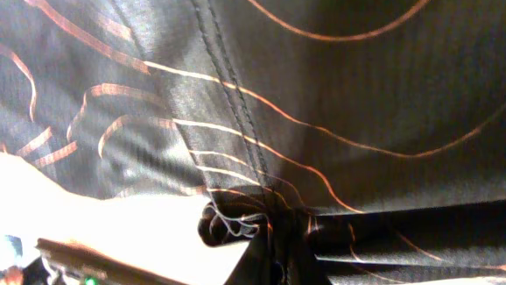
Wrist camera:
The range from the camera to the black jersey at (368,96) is 0.07 meters.
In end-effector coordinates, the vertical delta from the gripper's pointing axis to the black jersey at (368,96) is 0.05 meters up.
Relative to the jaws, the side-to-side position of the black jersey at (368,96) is 0.02 meters to the right.
